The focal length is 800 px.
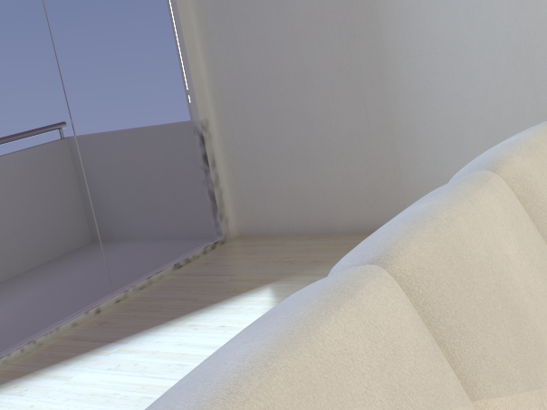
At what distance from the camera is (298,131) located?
4678mm

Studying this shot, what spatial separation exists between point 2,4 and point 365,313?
3.16 meters

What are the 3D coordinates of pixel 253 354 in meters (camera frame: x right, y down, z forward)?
(-0.02, 0.16, 0.86)

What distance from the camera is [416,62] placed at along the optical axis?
423cm

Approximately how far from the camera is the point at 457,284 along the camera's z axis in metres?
1.21

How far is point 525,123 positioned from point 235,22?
68.5 inches

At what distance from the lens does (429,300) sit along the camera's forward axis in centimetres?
116

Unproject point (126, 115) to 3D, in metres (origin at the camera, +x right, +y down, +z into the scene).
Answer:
(-0.79, -0.48, 4.33)

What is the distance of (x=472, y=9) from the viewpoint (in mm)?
4013

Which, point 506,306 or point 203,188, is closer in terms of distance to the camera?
point 506,306

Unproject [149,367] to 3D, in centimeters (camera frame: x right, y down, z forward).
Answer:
(-50, 65, 319)

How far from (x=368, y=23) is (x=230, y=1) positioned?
34.0 inches

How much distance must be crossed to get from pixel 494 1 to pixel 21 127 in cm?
233

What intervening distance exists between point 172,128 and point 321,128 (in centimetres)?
86

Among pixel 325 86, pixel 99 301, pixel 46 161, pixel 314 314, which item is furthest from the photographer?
pixel 325 86

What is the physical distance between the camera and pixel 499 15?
156 inches

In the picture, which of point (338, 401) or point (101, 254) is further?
point (101, 254)

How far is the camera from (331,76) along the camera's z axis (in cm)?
448

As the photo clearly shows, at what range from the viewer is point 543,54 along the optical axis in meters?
3.90

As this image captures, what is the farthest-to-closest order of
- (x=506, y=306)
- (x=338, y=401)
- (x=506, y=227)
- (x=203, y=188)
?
(x=203, y=188)
(x=506, y=227)
(x=506, y=306)
(x=338, y=401)

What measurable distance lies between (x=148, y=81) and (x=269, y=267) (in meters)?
1.25

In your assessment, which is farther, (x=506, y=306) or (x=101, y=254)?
(x=101, y=254)

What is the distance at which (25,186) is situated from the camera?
146 inches
